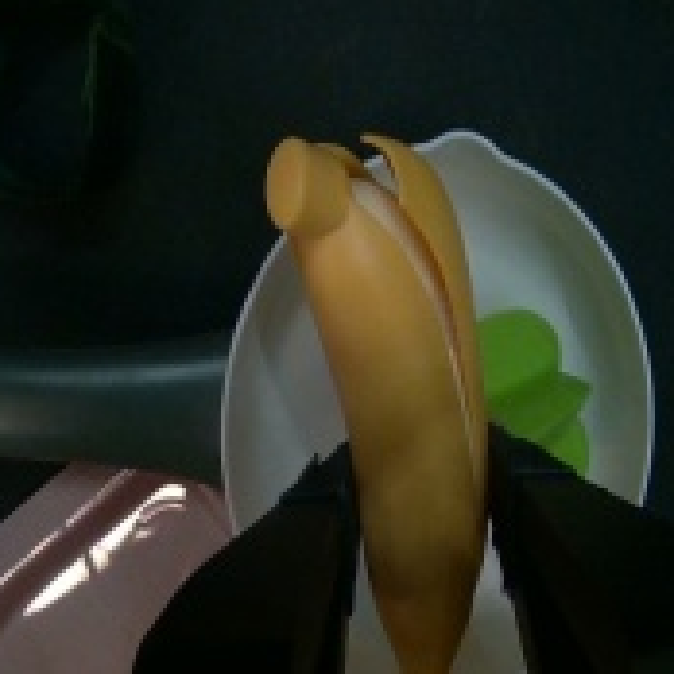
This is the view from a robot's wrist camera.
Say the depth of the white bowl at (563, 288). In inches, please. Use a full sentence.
In this image, the depth of the white bowl at (563, 288) is roughly 6.8in.
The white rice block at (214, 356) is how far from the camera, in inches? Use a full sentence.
I don't see any white rice block in this image.
